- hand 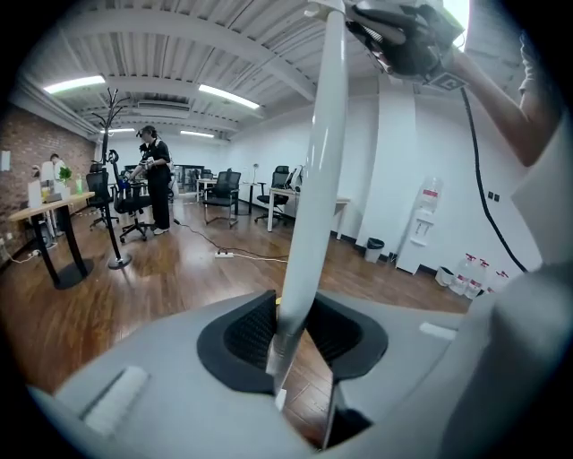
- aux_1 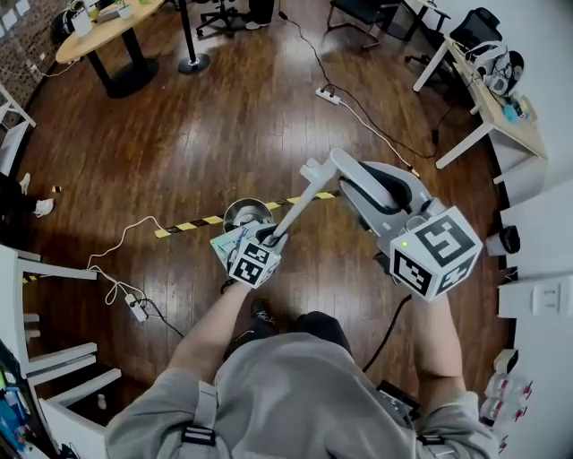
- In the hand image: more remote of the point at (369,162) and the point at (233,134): The point at (233,134)
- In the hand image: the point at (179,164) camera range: 4.26 m
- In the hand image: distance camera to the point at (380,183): 1.66 m
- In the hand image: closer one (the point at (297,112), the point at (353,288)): The point at (353,288)
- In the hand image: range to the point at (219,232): 2.05 m
